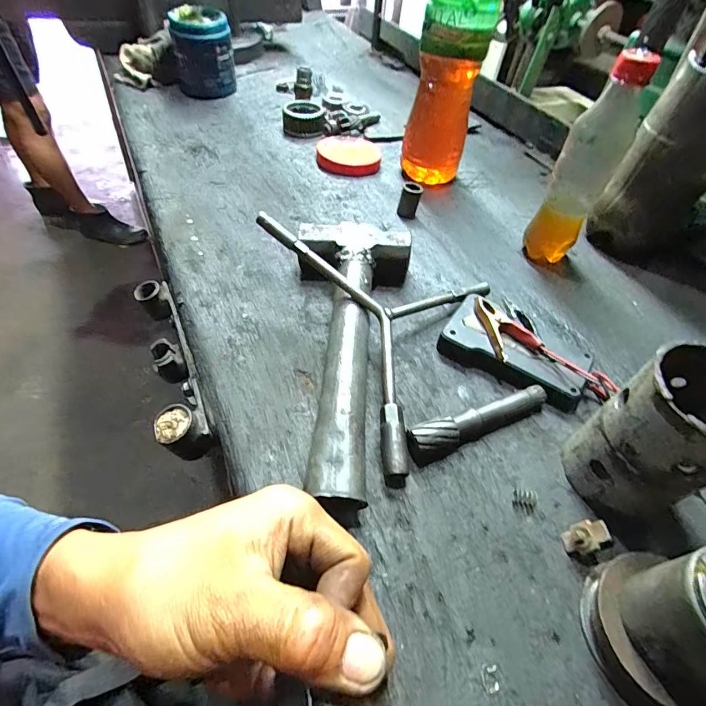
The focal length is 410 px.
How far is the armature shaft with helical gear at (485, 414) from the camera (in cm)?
30.7
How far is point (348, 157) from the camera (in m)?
0.567
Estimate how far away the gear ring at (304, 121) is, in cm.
60.6
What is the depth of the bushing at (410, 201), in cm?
48.7
